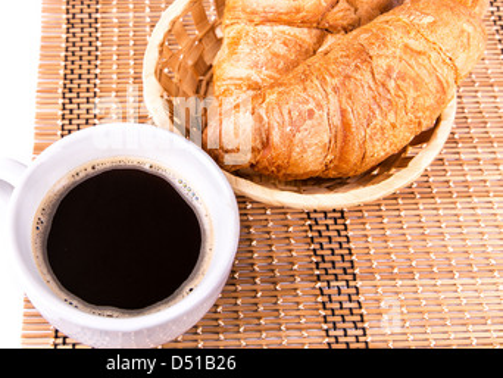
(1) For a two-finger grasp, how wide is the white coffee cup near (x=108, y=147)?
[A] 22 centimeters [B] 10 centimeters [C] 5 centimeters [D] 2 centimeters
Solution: [B] 10 centimeters
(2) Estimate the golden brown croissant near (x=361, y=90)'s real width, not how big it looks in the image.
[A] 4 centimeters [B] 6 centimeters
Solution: [B] 6 centimeters
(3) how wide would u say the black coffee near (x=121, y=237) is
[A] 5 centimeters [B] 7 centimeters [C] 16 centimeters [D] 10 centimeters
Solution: [B] 7 centimeters
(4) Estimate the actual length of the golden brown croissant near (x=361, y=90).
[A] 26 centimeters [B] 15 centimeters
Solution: [B] 15 centimeters
